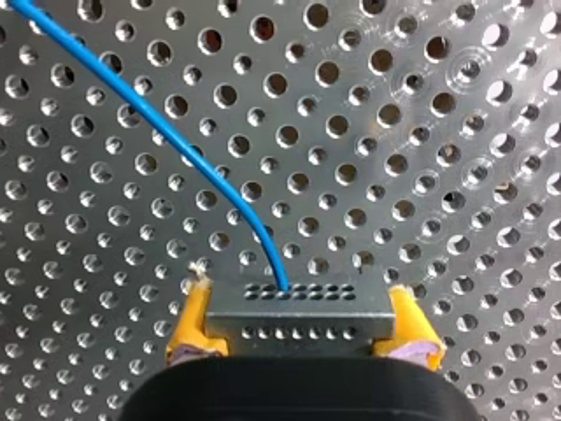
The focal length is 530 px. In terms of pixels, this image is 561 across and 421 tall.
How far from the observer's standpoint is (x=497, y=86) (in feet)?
0.66

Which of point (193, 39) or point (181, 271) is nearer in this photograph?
point (193, 39)

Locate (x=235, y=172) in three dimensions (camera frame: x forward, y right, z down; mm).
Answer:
(218, -18, -15)

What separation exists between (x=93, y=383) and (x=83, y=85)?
152mm

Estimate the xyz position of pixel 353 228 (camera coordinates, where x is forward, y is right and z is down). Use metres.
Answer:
(0.223, 0.031, 0.008)

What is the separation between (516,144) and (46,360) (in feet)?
0.79

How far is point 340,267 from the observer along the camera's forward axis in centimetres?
23.1

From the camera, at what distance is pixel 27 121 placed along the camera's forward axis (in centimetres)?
21.7

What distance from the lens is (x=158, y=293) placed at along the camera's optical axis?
24.6 centimetres

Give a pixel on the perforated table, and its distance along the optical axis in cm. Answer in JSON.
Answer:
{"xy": [525, 106], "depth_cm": 19.6}

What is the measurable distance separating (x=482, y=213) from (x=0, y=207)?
207mm

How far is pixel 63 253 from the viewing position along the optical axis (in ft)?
0.79

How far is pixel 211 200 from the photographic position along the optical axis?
0.23 meters

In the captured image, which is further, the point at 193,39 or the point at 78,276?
the point at 78,276

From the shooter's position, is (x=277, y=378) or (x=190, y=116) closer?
(x=277, y=378)

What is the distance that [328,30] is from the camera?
19.2 cm

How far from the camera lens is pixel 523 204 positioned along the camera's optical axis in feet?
0.69

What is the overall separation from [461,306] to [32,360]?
212 mm
